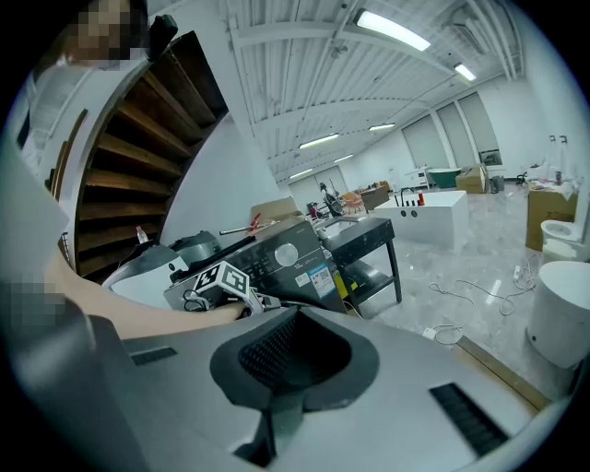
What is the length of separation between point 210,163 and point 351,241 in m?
2.00

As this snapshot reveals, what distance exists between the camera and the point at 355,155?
19.287 ft

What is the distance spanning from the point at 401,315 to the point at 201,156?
299.0cm

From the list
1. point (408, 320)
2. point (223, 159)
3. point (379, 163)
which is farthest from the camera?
point (379, 163)

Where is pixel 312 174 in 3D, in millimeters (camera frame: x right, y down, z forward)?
(653, -2638, 5532)

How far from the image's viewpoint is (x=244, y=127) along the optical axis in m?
1.81

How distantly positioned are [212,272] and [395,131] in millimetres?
7486

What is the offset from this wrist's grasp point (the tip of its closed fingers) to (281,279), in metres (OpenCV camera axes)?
(-0.039, 0.077, 0.308)

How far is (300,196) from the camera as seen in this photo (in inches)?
220.89

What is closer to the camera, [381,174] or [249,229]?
[249,229]

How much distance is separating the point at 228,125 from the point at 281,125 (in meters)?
1.23

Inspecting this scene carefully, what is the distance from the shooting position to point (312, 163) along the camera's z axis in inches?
207.34

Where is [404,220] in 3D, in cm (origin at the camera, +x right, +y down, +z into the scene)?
(182.5, -28.2, 200.7)

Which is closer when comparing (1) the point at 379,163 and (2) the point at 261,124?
(2) the point at 261,124

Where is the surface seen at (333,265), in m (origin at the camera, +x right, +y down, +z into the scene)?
(0.253, 0.197, 0.931)

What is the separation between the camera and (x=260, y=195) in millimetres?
1991

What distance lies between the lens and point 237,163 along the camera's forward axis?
68.77 inches

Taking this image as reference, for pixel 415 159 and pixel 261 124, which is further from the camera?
pixel 415 159

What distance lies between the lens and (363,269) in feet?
4.52

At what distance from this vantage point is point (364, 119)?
11.074 ft

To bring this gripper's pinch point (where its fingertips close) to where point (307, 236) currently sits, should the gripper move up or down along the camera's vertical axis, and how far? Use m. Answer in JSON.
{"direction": "up", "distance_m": 0.056}

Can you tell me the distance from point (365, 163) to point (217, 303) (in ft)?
24.42

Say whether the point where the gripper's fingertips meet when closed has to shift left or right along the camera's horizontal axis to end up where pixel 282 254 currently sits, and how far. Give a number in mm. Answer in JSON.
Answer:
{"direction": "left", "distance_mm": 33}

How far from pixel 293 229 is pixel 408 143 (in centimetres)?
719.5

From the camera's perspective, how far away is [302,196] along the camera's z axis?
5621 mm

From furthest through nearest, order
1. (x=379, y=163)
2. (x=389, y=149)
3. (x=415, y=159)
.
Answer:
(x=379, y=163), (x=389, y=149), (x=415, y=159)

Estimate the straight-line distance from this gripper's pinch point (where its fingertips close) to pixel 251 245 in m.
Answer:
0.32
